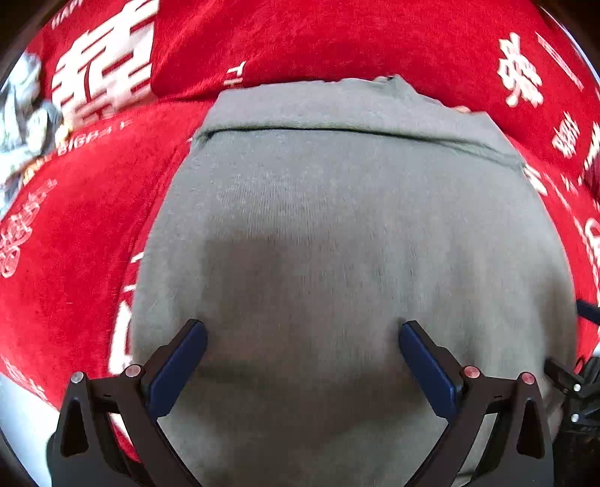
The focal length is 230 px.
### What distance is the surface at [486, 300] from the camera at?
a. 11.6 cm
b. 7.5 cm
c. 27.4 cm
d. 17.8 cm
a.

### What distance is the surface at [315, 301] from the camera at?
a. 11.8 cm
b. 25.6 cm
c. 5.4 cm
a.

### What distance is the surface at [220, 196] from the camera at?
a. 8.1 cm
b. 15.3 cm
b.

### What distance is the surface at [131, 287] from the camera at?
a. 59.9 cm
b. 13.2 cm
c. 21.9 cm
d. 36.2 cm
b.

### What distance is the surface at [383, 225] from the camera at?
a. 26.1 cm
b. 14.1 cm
b.

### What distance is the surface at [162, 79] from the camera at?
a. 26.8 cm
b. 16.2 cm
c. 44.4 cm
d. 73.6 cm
a.

